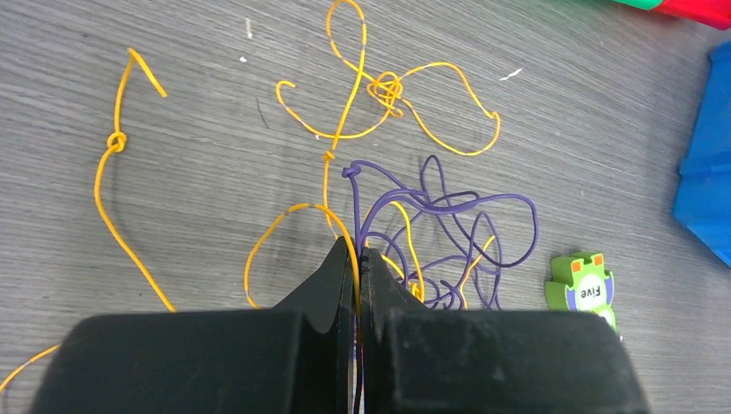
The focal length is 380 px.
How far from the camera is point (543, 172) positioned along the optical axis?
0.289 metres

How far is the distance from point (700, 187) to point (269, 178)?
1.234 feet

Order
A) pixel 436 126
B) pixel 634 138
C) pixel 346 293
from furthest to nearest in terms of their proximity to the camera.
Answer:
pixel 634 138
pixel 436 126
pixel 346 293

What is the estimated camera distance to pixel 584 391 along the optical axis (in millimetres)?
30

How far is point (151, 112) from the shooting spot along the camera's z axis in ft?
0.601

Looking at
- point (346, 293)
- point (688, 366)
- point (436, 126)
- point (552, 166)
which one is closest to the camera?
point (346, 293)

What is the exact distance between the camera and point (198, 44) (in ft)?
0.631

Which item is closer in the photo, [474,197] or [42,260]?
[42,260]

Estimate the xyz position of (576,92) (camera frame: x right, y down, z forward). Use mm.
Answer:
(172, -94, 307)

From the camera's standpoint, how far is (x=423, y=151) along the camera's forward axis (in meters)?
0.245

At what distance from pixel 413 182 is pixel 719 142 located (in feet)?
1.031

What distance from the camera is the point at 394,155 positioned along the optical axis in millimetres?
236

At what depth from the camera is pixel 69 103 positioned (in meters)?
0.170

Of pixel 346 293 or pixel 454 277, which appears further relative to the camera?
pixel 454 277

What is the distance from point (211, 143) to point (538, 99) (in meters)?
0.237

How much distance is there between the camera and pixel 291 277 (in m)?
0.208

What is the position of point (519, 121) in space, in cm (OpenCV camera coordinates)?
(11.4, -6.3, 28.0)

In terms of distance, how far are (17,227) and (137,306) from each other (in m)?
0.059

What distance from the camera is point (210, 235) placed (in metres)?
0.192

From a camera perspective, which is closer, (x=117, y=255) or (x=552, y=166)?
(x=117, y=255)

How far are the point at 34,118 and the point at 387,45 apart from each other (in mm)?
185

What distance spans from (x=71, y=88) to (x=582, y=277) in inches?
12.88

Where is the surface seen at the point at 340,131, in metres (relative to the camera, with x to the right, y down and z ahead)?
(-0.015, -0.044, 0.223)
